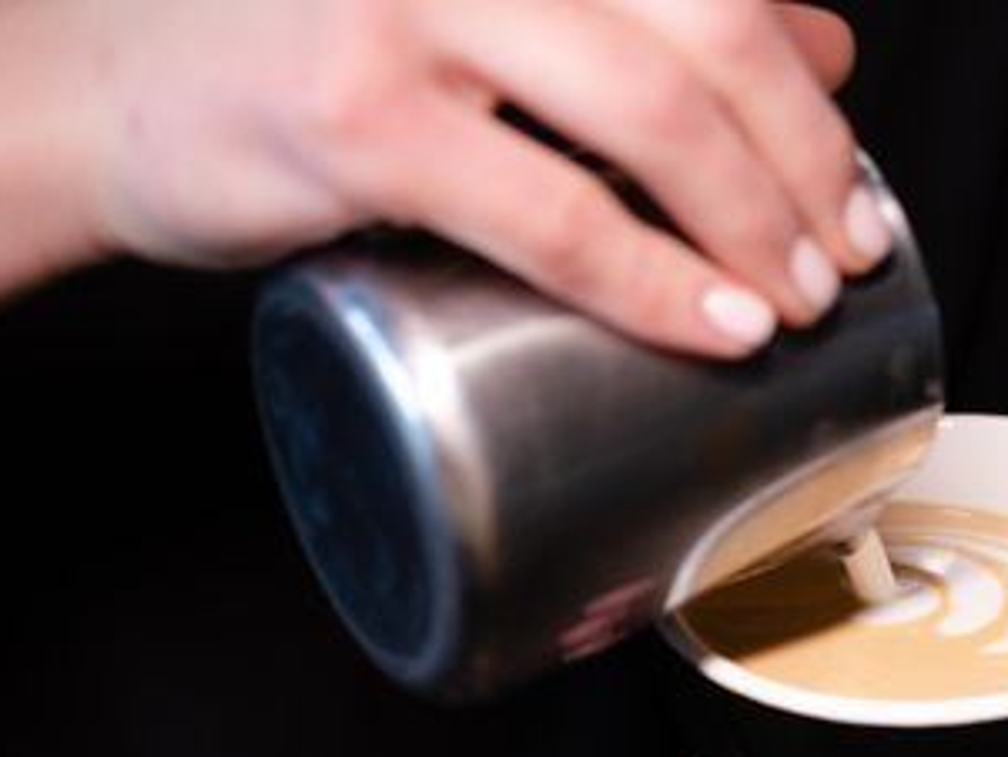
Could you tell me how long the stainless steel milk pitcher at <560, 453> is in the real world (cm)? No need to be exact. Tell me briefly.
close to 11 cm
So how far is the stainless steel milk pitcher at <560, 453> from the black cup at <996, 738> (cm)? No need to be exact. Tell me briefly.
Roughly 11 cm.
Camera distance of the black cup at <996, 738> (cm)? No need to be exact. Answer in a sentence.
Its depth is about 49 cm.
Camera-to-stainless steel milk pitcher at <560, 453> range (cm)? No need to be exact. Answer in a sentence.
It's 44 cm away.
